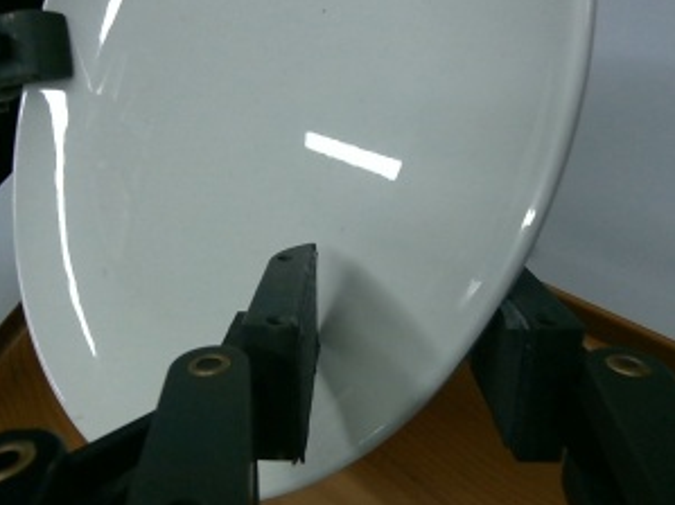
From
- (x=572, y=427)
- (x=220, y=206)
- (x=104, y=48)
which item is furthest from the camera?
(x=104, y=48)

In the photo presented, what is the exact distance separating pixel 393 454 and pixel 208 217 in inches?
4.31

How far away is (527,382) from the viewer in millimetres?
72

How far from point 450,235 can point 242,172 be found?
8.1 cm

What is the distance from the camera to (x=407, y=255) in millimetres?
94

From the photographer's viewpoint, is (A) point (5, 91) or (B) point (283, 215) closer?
(B) point (283, 215)

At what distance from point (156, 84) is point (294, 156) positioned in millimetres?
80

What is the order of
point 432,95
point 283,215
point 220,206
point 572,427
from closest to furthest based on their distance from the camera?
point 572,427 < point 432,95 < point 283,215 < point 220,206

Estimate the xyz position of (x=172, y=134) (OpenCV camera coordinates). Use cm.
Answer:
(-5.7, -4.1, 17.2)

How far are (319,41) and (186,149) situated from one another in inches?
2.75

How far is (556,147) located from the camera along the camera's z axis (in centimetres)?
7.2

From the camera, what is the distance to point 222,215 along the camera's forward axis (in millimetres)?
155

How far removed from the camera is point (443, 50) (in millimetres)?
90

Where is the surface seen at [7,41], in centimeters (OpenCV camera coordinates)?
(-12.2, -7.8, 18.3)

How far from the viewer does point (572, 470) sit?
0.228 feet

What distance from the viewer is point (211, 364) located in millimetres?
71

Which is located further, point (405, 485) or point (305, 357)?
point (405, 485)

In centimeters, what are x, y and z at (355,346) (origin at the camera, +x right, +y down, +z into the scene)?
(0.4, 1.8, 9.6)

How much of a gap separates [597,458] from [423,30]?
0.257 feet

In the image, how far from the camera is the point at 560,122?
0.072m

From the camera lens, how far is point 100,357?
0.579ft

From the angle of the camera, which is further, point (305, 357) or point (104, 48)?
point (104, 48)
